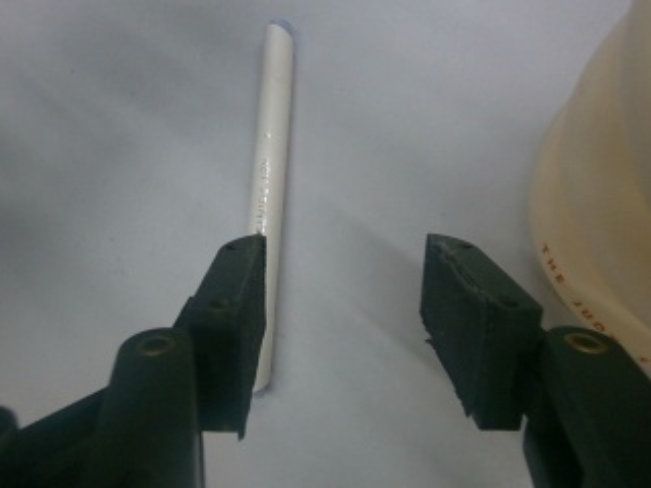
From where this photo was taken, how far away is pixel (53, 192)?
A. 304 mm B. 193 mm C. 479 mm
B.

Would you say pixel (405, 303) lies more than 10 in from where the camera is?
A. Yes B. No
B.

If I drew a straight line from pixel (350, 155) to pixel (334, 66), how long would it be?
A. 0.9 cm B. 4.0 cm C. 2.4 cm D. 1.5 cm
B.

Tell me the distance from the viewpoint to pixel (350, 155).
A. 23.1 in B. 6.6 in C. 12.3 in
B.

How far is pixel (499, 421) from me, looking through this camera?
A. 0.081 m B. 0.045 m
A.

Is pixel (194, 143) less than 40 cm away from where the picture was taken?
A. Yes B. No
A.

